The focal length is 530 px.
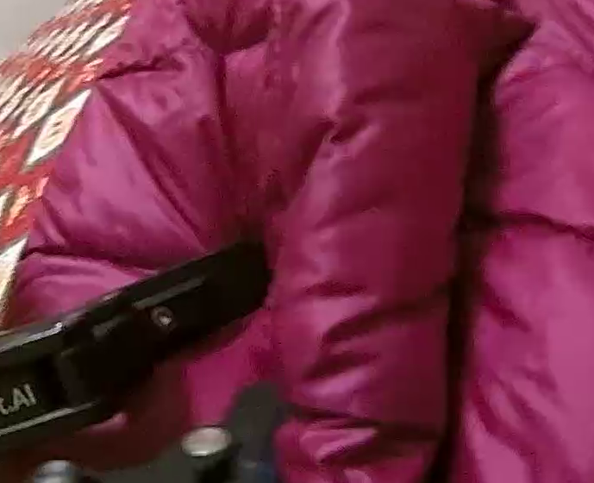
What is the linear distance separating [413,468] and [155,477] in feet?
0.13

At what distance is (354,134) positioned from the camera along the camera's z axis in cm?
7.7

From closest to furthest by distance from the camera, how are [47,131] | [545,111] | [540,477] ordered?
[540,477] < [545,111] < [47,131]

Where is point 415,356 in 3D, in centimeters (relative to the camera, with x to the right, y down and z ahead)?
(1.7, 1.7, 7.4)

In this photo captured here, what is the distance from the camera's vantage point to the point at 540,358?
68mm

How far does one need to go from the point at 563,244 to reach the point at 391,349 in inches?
1.21

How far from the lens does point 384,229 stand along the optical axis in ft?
0.25

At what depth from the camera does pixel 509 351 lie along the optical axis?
0.236ft

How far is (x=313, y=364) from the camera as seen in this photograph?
0.07 meters

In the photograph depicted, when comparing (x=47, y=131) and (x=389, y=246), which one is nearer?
(x=389, y=246)

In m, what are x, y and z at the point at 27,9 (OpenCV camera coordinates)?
(-1.207, -0.928, 1.906)

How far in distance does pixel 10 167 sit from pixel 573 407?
0.58m

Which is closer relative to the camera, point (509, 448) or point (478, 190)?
point (509, 448)

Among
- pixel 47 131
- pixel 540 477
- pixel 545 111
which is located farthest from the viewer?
pixel 47 131

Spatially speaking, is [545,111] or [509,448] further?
[545,111]

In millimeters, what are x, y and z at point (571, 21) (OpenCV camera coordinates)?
(59, -50, 99)

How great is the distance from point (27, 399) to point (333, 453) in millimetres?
78

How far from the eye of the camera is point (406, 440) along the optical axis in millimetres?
72

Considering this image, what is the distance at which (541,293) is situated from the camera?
7.2 centimetres

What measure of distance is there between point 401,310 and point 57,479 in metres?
0.07

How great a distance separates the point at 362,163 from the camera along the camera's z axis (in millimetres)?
77

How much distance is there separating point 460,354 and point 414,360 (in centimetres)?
1.1

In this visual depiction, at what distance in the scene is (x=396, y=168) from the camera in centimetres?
7.8
